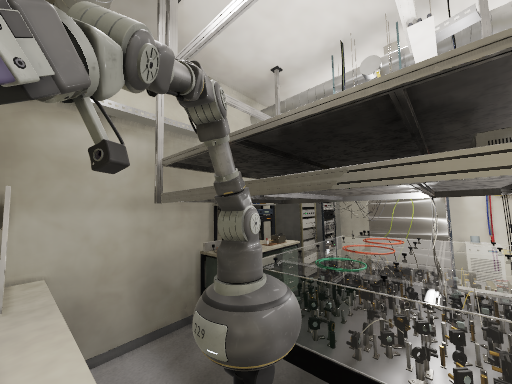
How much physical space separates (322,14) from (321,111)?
2169mm

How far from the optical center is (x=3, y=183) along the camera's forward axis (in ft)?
5.60

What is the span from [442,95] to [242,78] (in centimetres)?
305.7

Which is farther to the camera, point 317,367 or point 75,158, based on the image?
point 75,158

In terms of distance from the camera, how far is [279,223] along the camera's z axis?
4129 millimetres

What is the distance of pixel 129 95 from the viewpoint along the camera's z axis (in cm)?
244.7

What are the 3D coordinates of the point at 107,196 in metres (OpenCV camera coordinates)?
(-1.522, 0.046, 2.221)

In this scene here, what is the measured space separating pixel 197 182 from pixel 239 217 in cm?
252.7

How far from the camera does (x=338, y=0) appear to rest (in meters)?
2.15

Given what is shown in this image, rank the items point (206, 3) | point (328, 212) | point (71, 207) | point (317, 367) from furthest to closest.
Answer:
point (328, 212)
point (206, 3)
point (71, 207)
point (317, 367)

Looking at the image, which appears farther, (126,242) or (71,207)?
(126,242)

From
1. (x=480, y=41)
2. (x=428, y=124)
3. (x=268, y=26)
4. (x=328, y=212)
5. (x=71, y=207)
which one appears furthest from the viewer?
(x=328, y=212)

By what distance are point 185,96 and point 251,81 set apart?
135.29 inches

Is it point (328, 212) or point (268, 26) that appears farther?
point (328, 212)

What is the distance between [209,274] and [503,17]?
3954mm

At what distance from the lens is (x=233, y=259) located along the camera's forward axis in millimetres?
624

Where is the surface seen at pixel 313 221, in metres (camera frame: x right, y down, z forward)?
(1.103, 0.566, 4.157)

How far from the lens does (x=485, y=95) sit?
2.779ft

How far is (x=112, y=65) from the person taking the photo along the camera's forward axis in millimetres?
197

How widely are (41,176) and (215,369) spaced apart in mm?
2301

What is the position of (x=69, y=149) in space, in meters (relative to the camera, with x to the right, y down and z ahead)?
(-1.740, -0.396, 2.022)

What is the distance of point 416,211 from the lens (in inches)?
97.46

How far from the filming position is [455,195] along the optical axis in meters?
1.83
